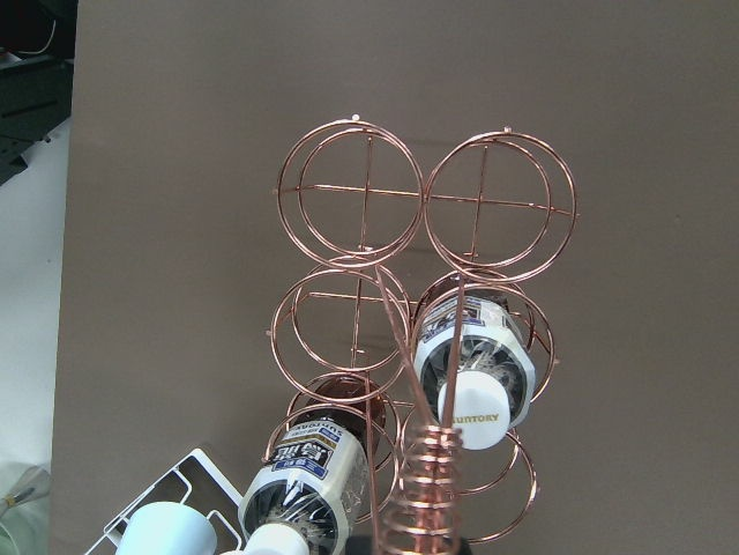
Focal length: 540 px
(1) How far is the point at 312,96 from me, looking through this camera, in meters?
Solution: 0.486m.
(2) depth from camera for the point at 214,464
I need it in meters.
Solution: 0.531m.
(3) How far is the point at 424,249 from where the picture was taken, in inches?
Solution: 19.3in.
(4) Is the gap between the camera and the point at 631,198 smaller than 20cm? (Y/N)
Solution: N.
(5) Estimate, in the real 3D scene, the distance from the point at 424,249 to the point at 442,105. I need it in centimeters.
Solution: 12.7cm.
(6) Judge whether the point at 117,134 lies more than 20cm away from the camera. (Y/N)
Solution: Y.
